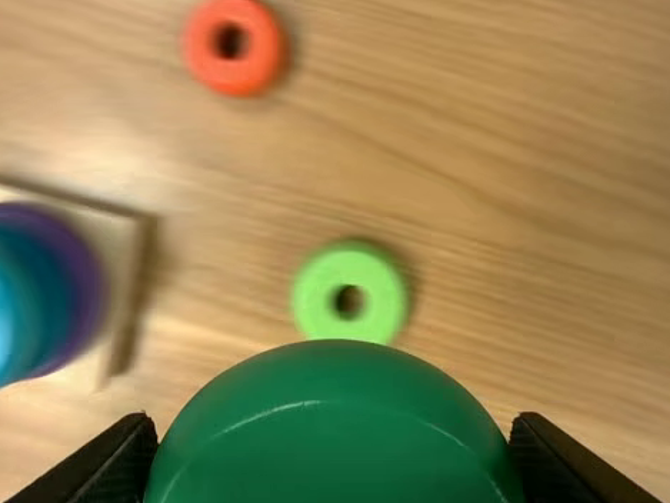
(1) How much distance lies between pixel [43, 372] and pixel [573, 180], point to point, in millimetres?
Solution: 252 mm
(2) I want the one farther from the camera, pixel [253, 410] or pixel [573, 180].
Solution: pixel [573, 180]
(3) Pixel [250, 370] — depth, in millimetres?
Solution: 83 mm
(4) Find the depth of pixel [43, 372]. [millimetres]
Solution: 235 mm
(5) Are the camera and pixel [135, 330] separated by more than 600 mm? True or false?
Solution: false
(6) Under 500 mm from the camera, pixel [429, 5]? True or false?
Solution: true
